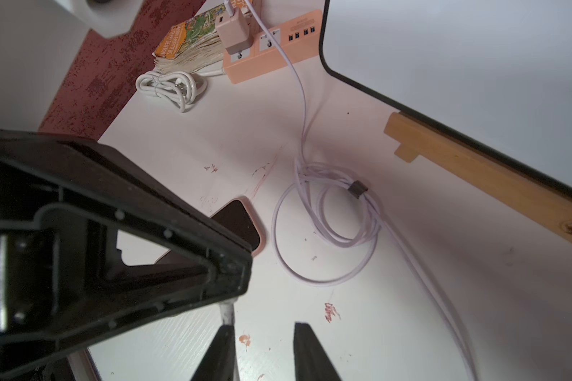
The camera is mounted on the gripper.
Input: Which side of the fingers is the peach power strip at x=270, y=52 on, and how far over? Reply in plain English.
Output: Measured sideways from the fingers, the position of the peach power strip at x=270, y=52 is 0.011 meters to the right.
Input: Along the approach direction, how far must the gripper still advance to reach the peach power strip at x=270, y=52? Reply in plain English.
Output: The axial distance from the jaws to the peach power strip at x=270, y=52 is 0.354 meters.
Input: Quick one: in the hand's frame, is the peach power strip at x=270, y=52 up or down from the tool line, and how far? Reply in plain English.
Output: The TCP, moving up or down in the tool frame to center on the peach power strip at x=270, y=52, needs to go 0.110 meters up.
